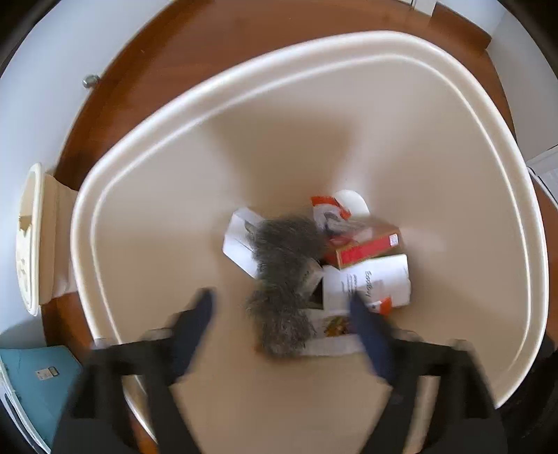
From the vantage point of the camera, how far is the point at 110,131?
0.421m

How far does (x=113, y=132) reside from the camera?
0.415 meters

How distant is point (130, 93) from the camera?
42.2 cm

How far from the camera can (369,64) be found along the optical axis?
0.085m

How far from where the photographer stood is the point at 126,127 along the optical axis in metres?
0.404

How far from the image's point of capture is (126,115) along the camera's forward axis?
1.350 feet
